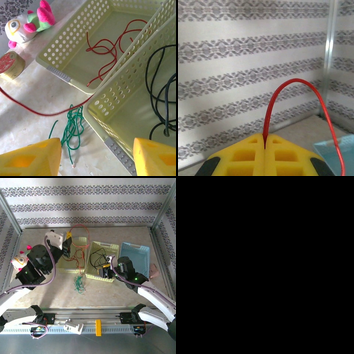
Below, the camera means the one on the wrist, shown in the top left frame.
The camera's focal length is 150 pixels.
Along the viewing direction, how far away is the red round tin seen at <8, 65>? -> 19.0 in
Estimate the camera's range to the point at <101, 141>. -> 10.9 in
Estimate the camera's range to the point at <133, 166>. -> 6.4 in
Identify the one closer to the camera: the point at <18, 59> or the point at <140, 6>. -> The point at <140, 6>
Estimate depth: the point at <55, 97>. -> 15.1 in
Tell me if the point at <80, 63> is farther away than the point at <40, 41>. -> No
